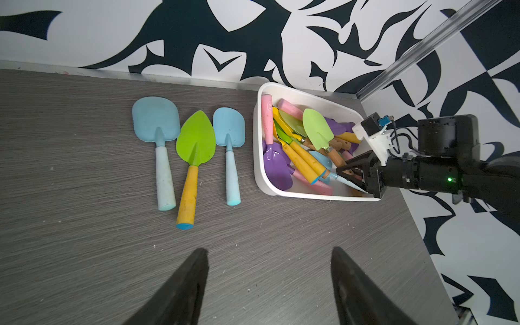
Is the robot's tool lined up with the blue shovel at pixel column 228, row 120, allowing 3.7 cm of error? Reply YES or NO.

NO

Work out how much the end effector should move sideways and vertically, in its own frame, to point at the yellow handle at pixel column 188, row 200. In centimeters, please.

left: 12.4 cm and down: 10.4 cm

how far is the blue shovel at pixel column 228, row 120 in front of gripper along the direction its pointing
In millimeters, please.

333 mm

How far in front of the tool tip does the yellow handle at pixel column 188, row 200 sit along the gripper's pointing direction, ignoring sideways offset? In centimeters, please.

17.0 cm

